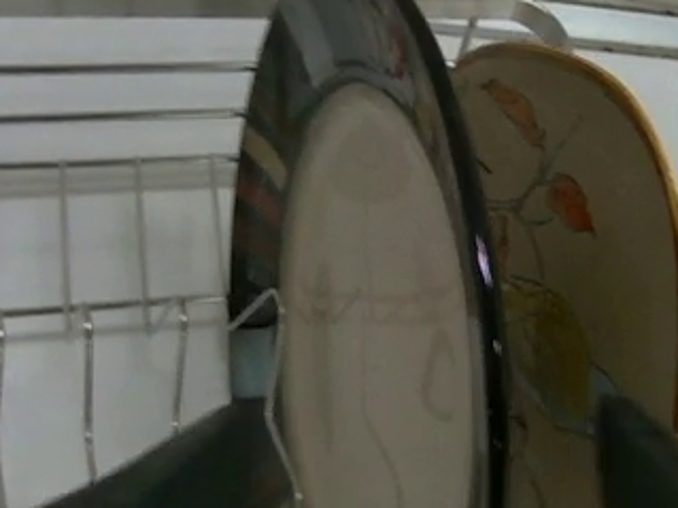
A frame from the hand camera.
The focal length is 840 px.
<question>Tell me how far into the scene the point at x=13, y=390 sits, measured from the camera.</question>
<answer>352 mm</answer>
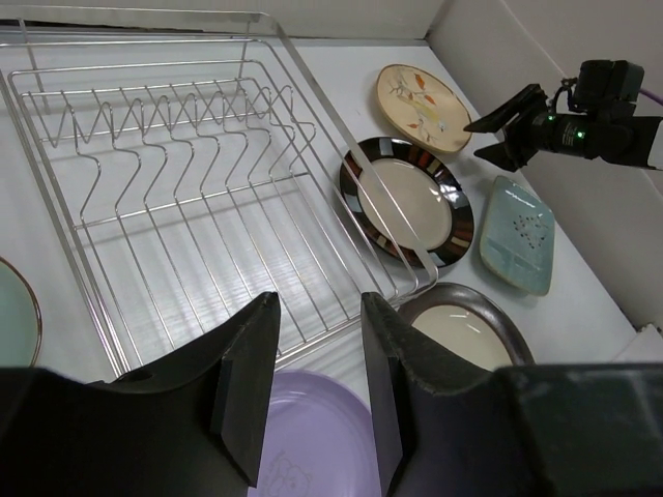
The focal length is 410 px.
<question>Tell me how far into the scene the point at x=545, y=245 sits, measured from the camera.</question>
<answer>670 mm</answer>
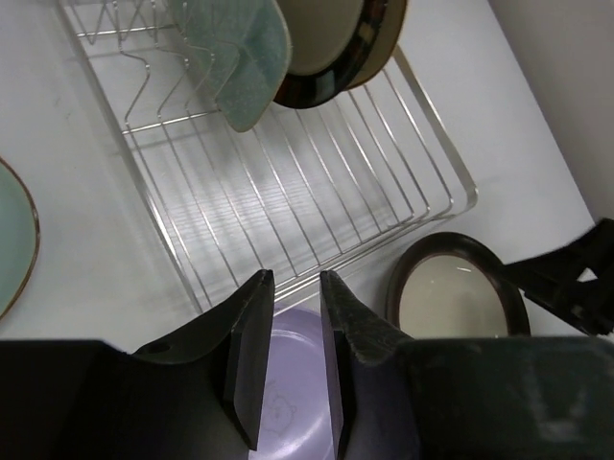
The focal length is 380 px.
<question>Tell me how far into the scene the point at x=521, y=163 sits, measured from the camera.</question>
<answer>613 mm</answer>
